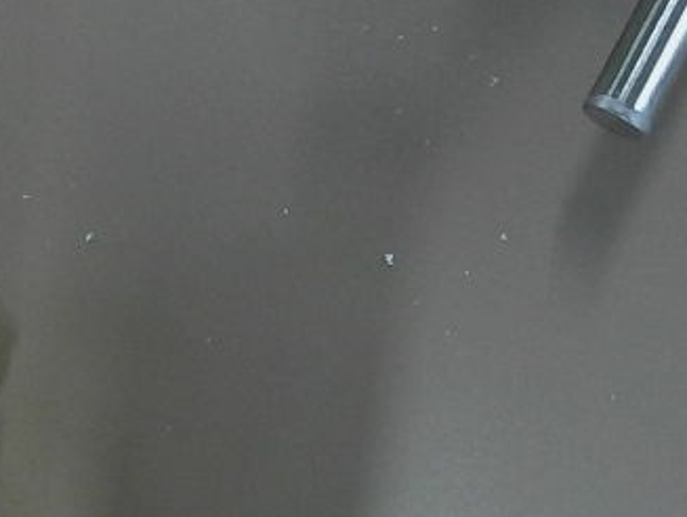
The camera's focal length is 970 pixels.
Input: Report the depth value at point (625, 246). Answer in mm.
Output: 303 millimetres
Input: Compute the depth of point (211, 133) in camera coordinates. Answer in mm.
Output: 319 millimetres
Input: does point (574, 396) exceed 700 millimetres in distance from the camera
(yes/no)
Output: No
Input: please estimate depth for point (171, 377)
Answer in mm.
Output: 325 millimetres
